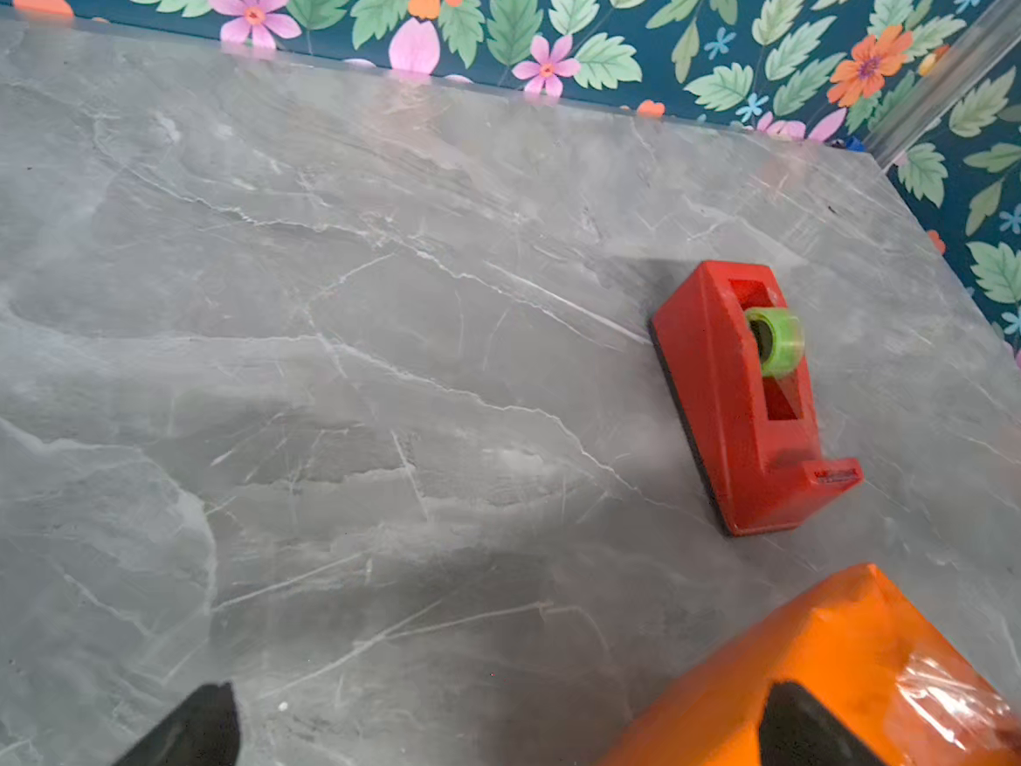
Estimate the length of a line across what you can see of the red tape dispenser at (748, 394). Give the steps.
Physical size ≈ 7.8 cm
Endpoints: (685, 421), (807, 370)
Size in the image = √((807 - 685)² + (421 - 370)²) = 132 px
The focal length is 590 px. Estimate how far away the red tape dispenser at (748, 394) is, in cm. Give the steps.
Depth = focal length · physical size / size in the image = 590 · 7.8 / 132 = 34.9 cm
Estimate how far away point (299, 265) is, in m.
0.348
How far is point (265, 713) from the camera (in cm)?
23.6
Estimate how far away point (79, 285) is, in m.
0.297
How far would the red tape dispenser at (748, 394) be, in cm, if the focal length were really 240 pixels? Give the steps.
Depth = focal length · physical size / size in the image = 240 · 7.8 / 132 = 14.2 cm
